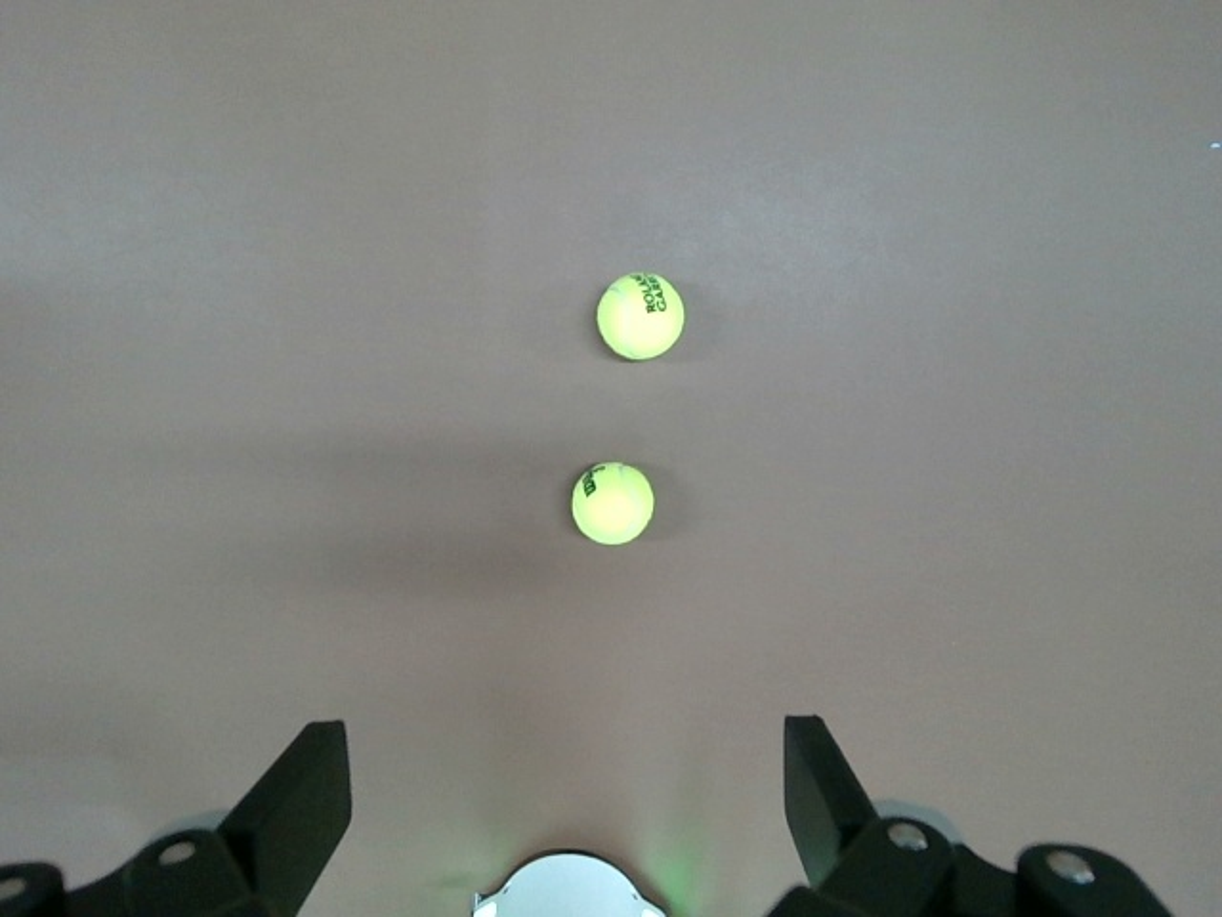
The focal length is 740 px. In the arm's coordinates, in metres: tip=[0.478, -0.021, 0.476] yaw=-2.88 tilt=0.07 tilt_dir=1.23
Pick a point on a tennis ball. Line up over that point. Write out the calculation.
Tennis ball: at (638, 306)
Spot straight below the gripper: (618, 434)
Error right in the image ≈ 0.019 m
Error up in the image ≈ 0.106 m
Image right, in the arm's axes = (cos(yaw), sin(yaw)) = (cos(-2.88), sin(-2.88)) = (-0.966, -0.259)
Image up, in the arm's axes = (-sin(yaw), cos(yaw)) = (0.259, -0.966)
Move = error right × image right + error up × image up = 0.019 × (-0.966, -0.259) + 0.106 × (0.259, -0.966) = (0.009, -0.107) m
Goal = tip + move = (0.478, -0.021) + (0.009, -0.107) = (0.487, -0.128) m
Distance to move = √(0.009² + (-0.107)²) = 0.107 m
Lined up already (within 0.02 m)? 0.107 ≥ 0.02, so no
